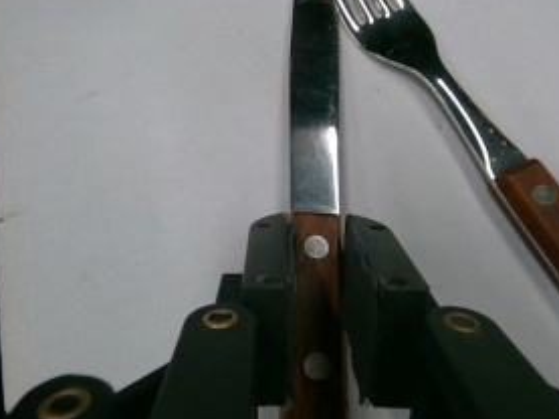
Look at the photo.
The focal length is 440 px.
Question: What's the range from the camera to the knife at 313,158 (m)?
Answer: 0.115 m.

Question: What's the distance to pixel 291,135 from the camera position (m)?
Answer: 0.126 m.

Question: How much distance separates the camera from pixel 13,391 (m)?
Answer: 0.103 m.

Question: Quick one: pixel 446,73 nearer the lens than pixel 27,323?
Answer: Nope.

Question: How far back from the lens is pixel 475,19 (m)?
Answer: 0.146 m.

